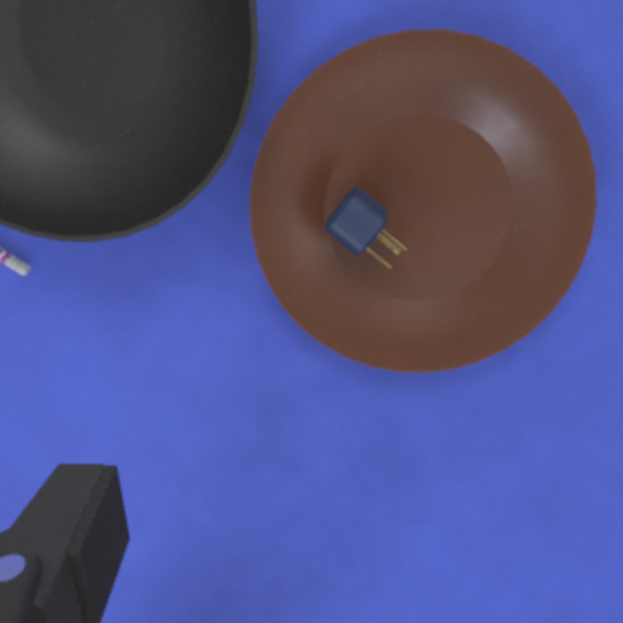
Guess how far the bowl at (65,47) is from the lens. No need to be exact. The camera is 0.35 m from the bowl at (65,47).
Guess how far the spot at (239,470) is from the lens. No need to be exact. The camera is 0.43 m from the spot at (239,470).
Guess how far the spot at (24,242) is from the lens. No need to be exact. The camera is 0.39 m from the spot at (24,242).
Guess how far the spot at (324,284) is from the lens. No need to be exact. The camera is 0.37 m from the spot at (324,284).
Guess how far the charger at (363,226) is from the lens. No need to be exact. The camera is 0.33 m from the charger at (363,226).
Guess how far the plate at (445,190) is from the lens. No need to be exact. The camera is 0.35 m from the plate at (445,190).
Which is farther from the spot the photo was taken from, the spot at (108,538) or the spot at (301,332)? My answer is the spot at (301,332).
Estimate the distance that separates the bowl at (65,47) and the charger at (363,226). No need to be exact. Around 0.18 m, point to point.
